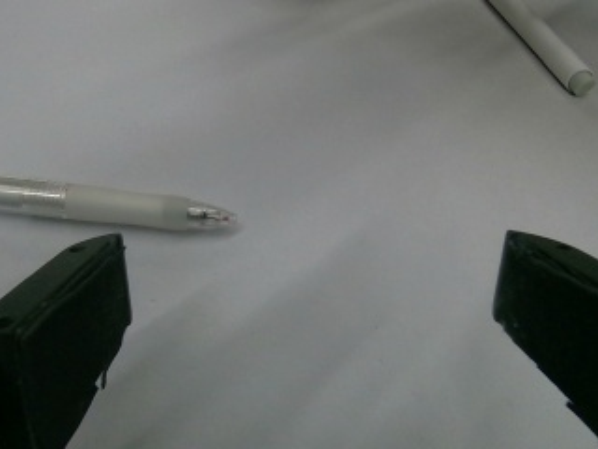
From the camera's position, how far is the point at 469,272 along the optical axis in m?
0.15

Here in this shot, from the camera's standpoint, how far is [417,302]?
0.457 ft

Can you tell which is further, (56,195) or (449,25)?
(449,25)

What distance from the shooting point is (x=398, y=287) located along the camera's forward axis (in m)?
0.14

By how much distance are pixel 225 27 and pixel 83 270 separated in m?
0.17

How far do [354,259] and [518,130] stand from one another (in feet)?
0.39

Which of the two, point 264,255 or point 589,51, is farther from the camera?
point 589,51

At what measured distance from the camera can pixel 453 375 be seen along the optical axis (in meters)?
0.13

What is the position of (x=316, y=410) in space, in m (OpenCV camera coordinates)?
(0.005, 0.052, 0.114)

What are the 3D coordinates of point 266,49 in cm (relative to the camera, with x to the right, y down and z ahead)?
(-1.6, -8.7, 19.9)

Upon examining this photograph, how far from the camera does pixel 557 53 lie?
230 millimetres

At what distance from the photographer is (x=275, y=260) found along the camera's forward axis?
0.14 meters

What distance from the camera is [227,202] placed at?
145 millimetres

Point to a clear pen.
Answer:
(60, 197)

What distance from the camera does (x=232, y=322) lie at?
0.401 feet

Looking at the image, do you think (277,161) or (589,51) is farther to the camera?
(589,51)

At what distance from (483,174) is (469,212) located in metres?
0.02

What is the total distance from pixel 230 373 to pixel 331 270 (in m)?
0.05
